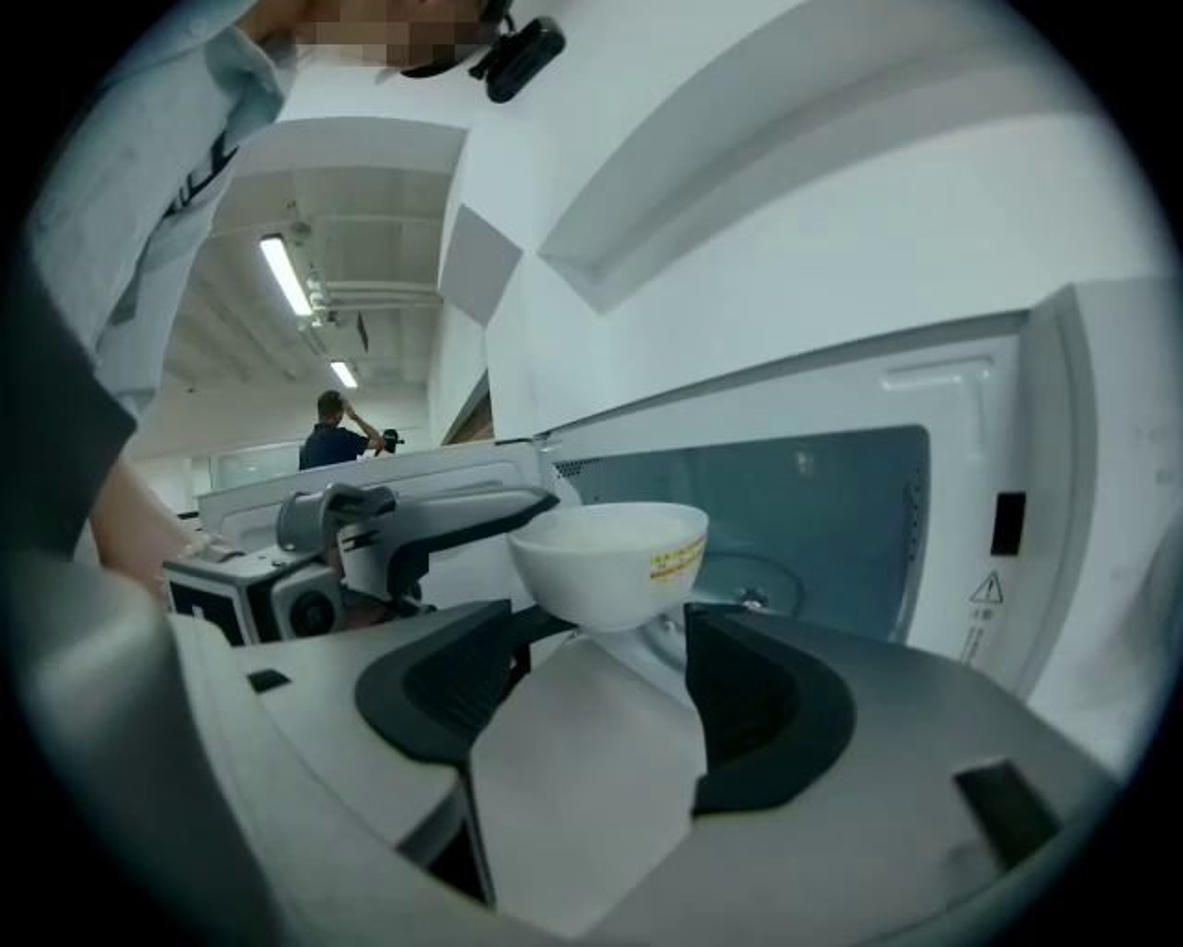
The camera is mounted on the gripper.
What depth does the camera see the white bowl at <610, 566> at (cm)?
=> 9.4
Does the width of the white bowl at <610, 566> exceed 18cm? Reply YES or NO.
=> NO
